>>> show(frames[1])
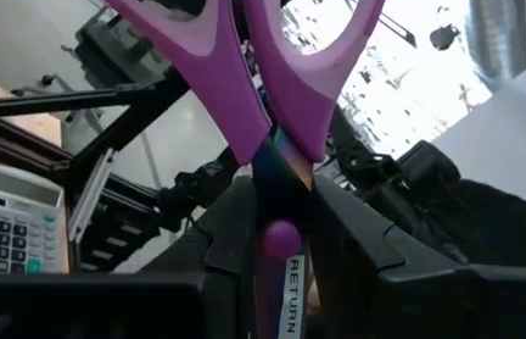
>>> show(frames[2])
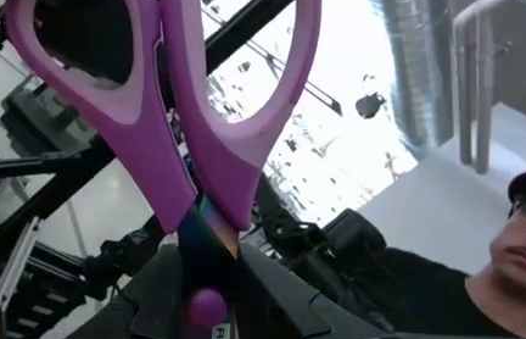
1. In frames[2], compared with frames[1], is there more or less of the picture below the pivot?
less
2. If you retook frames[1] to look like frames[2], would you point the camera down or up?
up
